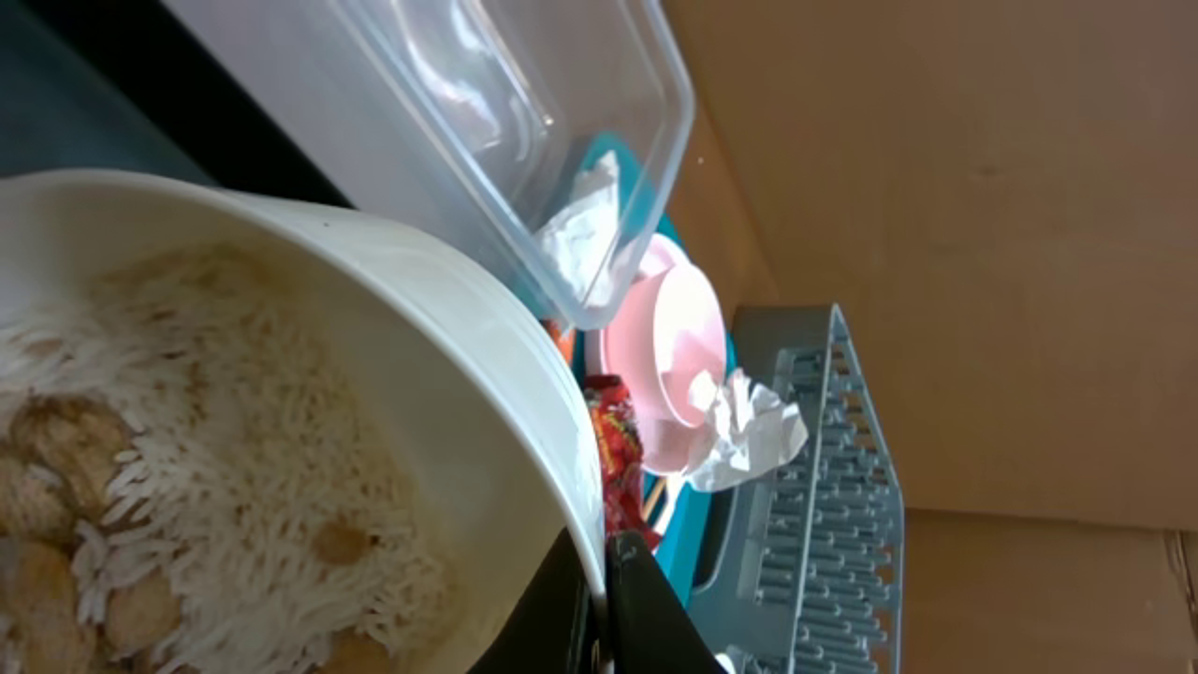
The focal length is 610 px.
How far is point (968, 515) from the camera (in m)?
1.14
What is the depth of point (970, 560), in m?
1.11
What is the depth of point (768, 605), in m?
0.47
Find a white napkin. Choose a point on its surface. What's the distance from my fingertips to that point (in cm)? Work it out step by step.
Where the fingertips would meet: at (594, 554), depth ≈ 9.5 cm
White napkin: at (751, 439), depth ≈ 45.6 cm
Forward = object depth - fingertip depth = 45.6 - 9.5 = 36.1 cm
Right of the fingertips ≈ 11.4 cm
Down from the fingertips ≈ 4.1 cm
Distance = sqrt(forward^2 + right^2 + down^2) = sqrt(36.1^2 + 11.4^2 + 4.1^2) = 38.1 cm
